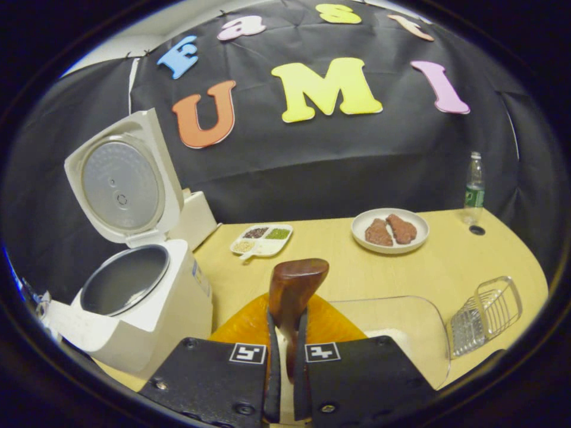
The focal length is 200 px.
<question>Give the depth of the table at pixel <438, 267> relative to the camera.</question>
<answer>10.5 inches.</answer>
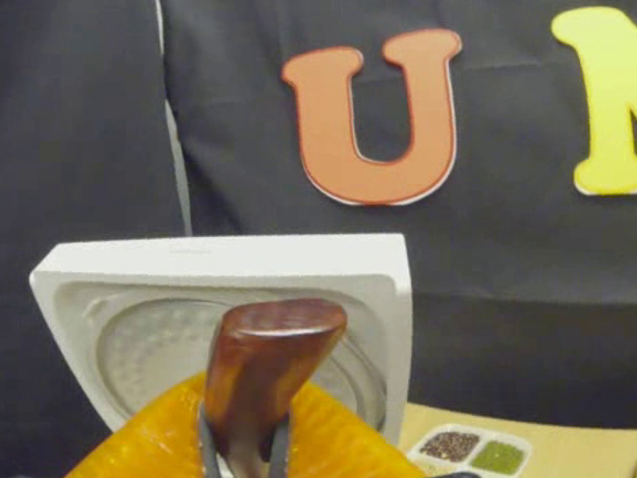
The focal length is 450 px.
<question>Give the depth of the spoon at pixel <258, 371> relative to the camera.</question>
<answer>3.6 inches.</answer>
